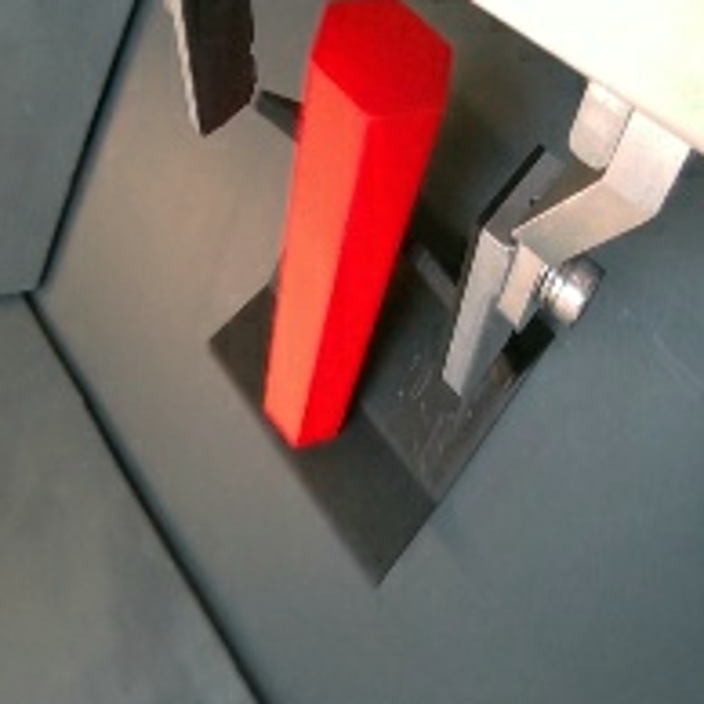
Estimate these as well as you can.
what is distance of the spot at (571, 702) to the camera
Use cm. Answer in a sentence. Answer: The spot at (571, 702) is at a depth of 25.5 centimeters.
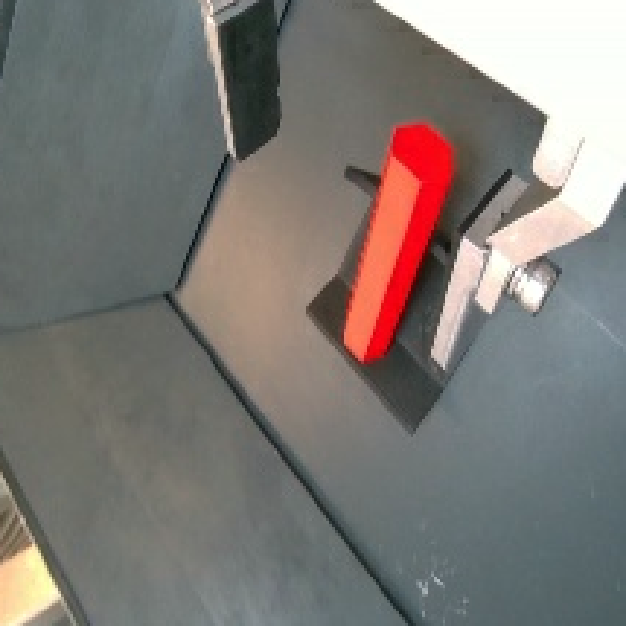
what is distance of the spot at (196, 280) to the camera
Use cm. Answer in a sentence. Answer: The spot at (196, 280) is at a depth of 50.5 centimeters.
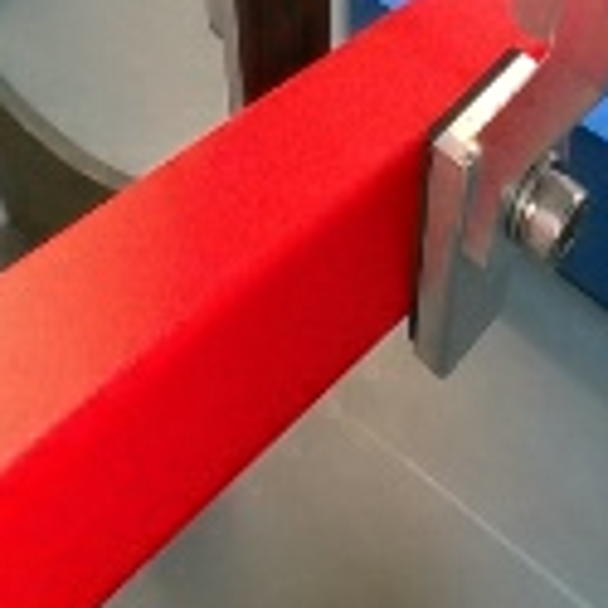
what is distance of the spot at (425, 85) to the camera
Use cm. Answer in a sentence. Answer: The spot at (425, 85) is at a depth of 13.6 centimeters.
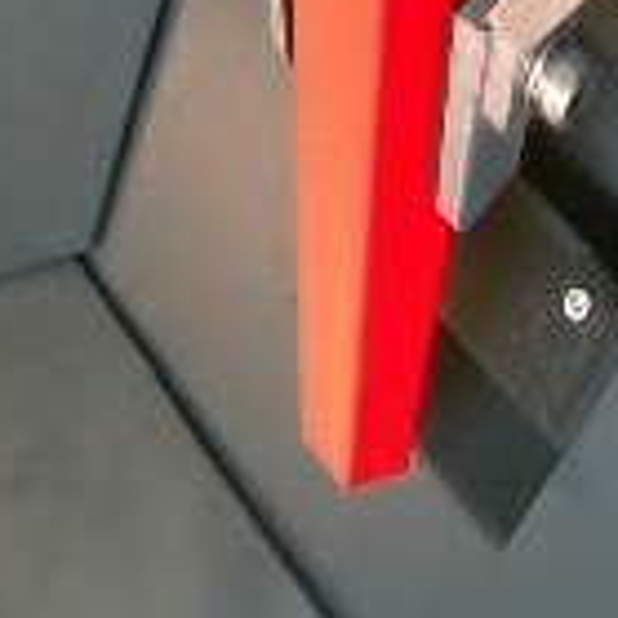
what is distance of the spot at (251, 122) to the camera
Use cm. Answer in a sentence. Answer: The spot at (251, 122) is at a depth of 36.6 centimeters.
